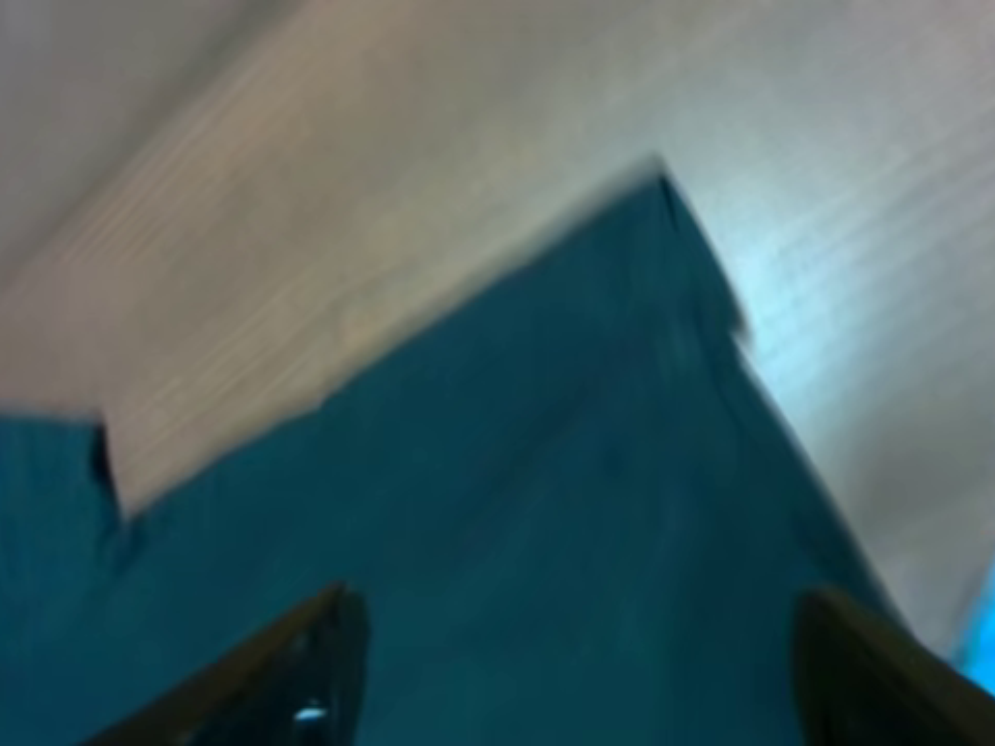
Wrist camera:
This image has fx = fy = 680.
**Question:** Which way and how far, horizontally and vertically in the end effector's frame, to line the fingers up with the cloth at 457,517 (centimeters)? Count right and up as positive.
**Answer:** [-5.6, -11.9]

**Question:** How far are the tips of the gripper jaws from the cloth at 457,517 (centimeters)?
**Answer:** 22.4

